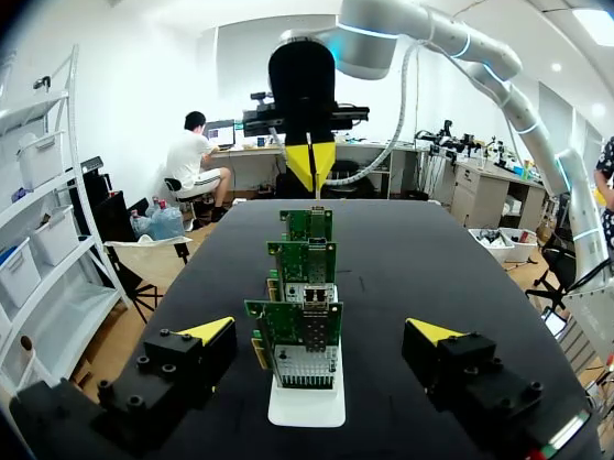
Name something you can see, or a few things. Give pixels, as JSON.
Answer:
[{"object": "metal network ports", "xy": [308, 295]}]

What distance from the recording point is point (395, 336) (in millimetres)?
276

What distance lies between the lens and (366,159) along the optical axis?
8.783 feet

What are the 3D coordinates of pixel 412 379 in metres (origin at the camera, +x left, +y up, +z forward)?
(-0.123, -0.177, 0.213)

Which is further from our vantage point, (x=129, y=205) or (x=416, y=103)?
(x=416, y=103)

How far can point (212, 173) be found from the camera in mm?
2177

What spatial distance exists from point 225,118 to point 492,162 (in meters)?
3.572

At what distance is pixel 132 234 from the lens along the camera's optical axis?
1395 mm

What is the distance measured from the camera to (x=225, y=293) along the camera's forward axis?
0.365 meters

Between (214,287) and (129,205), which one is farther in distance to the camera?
(129,205)

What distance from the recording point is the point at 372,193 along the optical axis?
2.731m

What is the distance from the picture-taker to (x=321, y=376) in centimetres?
17.5

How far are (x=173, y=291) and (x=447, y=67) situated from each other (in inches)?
141.99

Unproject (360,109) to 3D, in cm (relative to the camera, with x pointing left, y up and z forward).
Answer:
(-5.8, 13.5, 22.8)

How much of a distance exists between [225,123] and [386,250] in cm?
285.4

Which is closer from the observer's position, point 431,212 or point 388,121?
point 431,212

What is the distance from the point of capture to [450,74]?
215.6cm

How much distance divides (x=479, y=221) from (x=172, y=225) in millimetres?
2650
